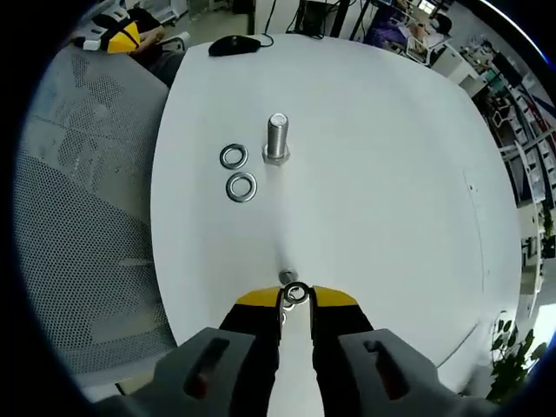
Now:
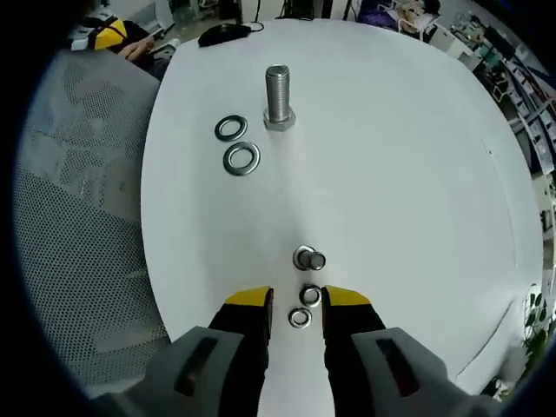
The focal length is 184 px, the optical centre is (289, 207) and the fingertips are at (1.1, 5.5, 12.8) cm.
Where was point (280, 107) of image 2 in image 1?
[277, 147]
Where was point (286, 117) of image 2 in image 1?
[282, 155]
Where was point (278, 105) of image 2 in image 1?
[276, 146]
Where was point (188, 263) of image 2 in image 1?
[192, 269]
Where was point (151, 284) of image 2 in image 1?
[157, 281]
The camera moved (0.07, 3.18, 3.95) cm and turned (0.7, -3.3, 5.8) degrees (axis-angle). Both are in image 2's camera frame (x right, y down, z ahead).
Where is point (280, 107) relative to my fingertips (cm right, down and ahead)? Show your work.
In image 1: (277, 147)
Lens distortion: too large to triangulate
Depth by eye: about 15.1 cm
Right of the camera: about -0.8 cm
Down from the camera: about -9.3 cm
Offset = (right, down, depth) - fingertips = (-0.8, -9.3, 15.1) - (1.1, 5.5, 12.8) = (-1.9, -14.8, 2.3) cm
Between the fingers? no
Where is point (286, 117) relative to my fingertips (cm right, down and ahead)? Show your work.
In image 1: (282, 155)
Lens distortion: too large to triangulate
Depth by eye: about 16.6 cm
Right of the camera: about -0.3 cm
Down from the camera: about -8.9 cm
Offset = (right, down, depth) - fingertips = (-0.3, -8.9, 16.6) - (1.1, 5.5, 12.8) = (-1.4, -14.4, 3.8) cm
Between the fingers? no
